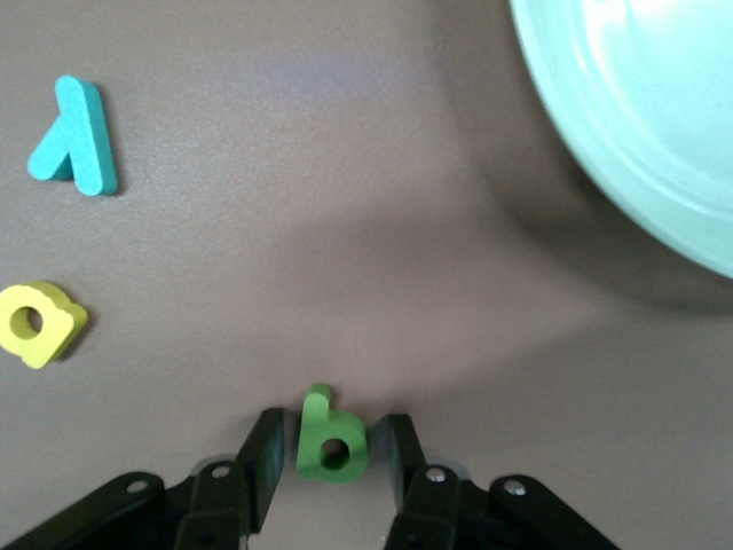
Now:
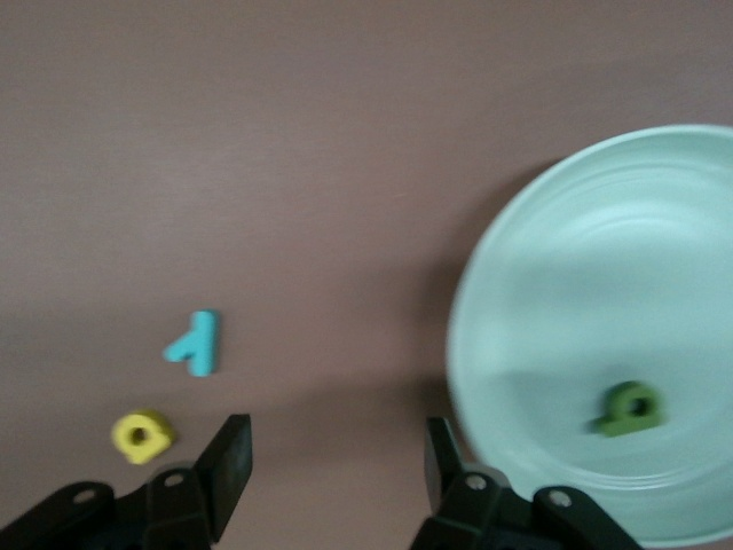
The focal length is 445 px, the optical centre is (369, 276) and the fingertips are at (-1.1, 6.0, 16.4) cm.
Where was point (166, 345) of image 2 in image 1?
[30, 149]
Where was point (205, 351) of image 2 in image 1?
[91, 151]
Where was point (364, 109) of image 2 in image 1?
out of view
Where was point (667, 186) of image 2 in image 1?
out of view
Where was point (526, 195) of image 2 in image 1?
out of view
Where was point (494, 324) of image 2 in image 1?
out of view
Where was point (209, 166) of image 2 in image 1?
out of view
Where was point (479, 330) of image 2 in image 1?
out of view
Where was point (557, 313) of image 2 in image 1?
out of view
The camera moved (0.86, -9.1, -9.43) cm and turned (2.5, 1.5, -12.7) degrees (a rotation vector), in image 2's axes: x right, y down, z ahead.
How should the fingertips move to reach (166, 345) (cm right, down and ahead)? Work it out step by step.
In image 1: (30, 149)
Lens distortion: small
Without the rotation = (30, 149) rotated by (-2.5, -1.5, 12.7) degrees = (51, 95)
Parallax in y = 95 − 345 = -250 px
Pixels from centre = 95 − 276 = -181 px
Depth = (focal length × move down − pixels from centre × move ahead) ÷ parallax = (445 × (-9.1) − (-181) × (-9.43)) ÷ (-250) = (-4049.5 − 1706.83) ÷ (-250) = -5756.33 ÷ (-250) = 23.0 cm
Right of the camera = (x − centre x) × depth ÷ focal length = (166 − 369) × 23.0 ÷ 445 = -10.5 cm
Down from the camera = (y − centre y) × depth ÷ focal length = (345 − 276) × 23.0 ÷ 445 = 3.6 cm
From the fingertips = (right, down, depth) − fingertips = (-10.5, 3.6, 23.0) − (-1.1, 6.0, 16.4) = (-9.4, -2.4, 6.6) cm
Between the fingers? no
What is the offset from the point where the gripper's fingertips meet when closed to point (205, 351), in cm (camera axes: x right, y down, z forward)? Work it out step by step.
In image 1: (91, 151)
Lens distortion: small
Without the rotation = (91, 151) rotated by (-2.5, -1.5, 12.7) degrees = (111, 111)
Parallax in y = 111 − 351 = -240 px
Pixels from centre = 111 − 276 = -165 px
Depth = (focal length × move down − pixels from centre × move ahead) ÷ parallax = (445 × (-9.1) − (-165) × (-9.43)) ÷ (-240) = (-4049.5 − 1555.95) ÷ (-240) = -5605.45 ÷ (-240) = 23.4 cm
Right of the camera = (x − centre x) × depth ÷ focal length = (205 − 369) × 23.4 ÷ 445 = -8.6 cm
Down from the camera = (y − centre y) × depth ÷ focal length = (351 − 276) × 23.4 ÷ 445 = 3.9 cm
From the fingertips = (right, down, depth) − fingertips = (-8.6, 3.9, 23.4) − (-1.1, 6.0, 16.4) = (-7.5, -2.1, 7.0) cm
Between the fingers? no
